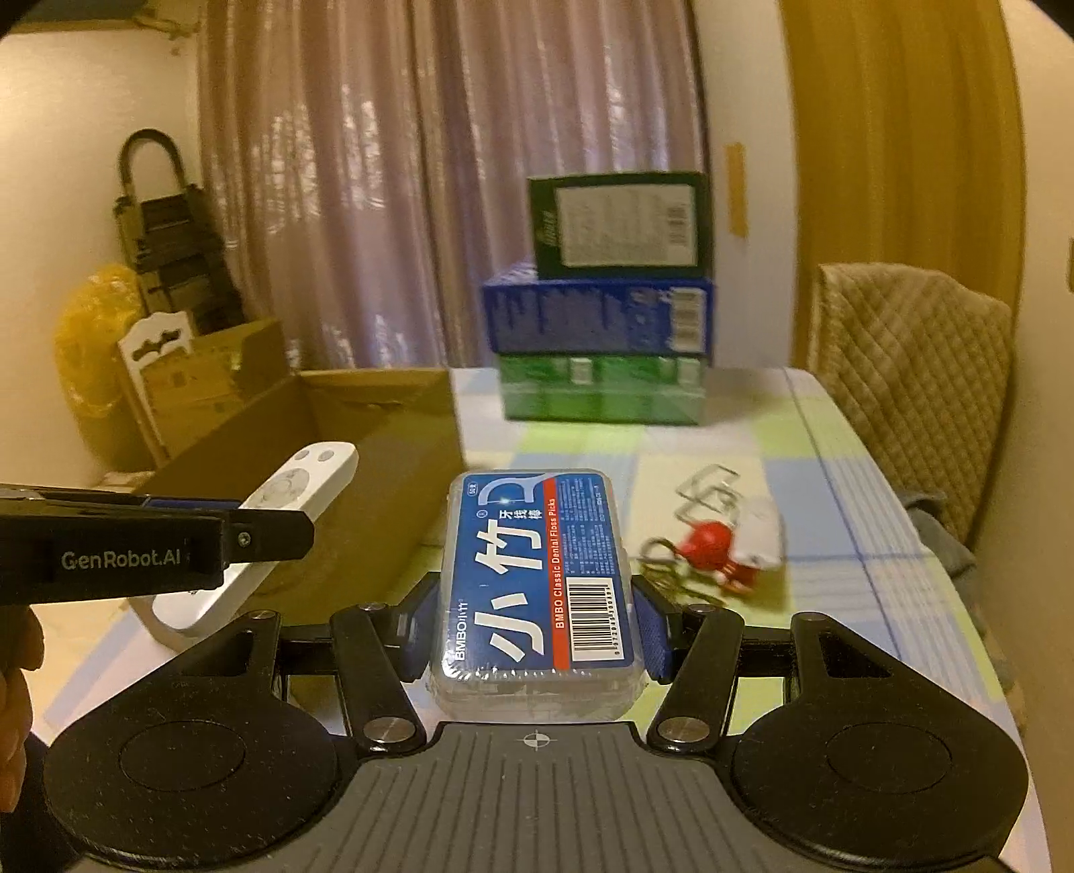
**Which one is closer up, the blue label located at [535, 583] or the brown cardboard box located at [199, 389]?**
blue label

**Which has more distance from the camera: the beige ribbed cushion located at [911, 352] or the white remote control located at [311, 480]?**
beige ribbed cushion

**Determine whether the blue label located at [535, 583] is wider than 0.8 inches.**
yes

